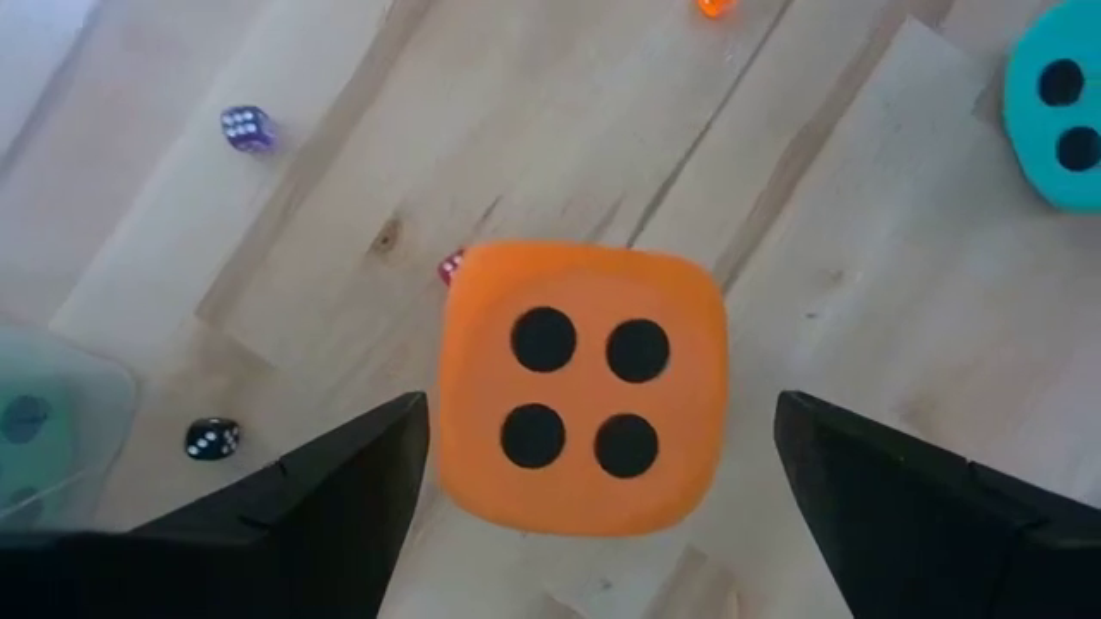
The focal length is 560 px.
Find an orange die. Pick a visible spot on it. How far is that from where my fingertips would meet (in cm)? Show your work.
Where the fingertips would meet: at (607, 411), depth ≈ 11.0 cm
Orange die: at (582, 360), depth ≈ 14.6 cm
Ahead = object depth - fingertip depth = 14.6 - 11.0 = 3.6 cm
Right of the fingertips ≈ -0.3 cm
Down from the fingertips ≈ -0.7 cm
Total distance = sqrt(ahead^2 + right^2 + down^2) = sqrt(3.6^2 + (-0.3)^2 + (-0.7)^2) = 3.7 cm
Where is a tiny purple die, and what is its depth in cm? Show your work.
Location: (246, 122)
Edges: (245, 105), (250, 150)
Apparent size = sqrt((250 - 245)^2 + (150 - 105)^2) = 45 px
Real size ≈ 1.6 cm
Depth = focal length * real size / apparent size = 560 * 1.6 / 45 = 19.9 cm
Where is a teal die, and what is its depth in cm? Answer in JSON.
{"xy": [1053, 74], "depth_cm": 20.6}
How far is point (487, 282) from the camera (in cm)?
14.9
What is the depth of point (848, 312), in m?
0.230
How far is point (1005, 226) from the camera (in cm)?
23.3
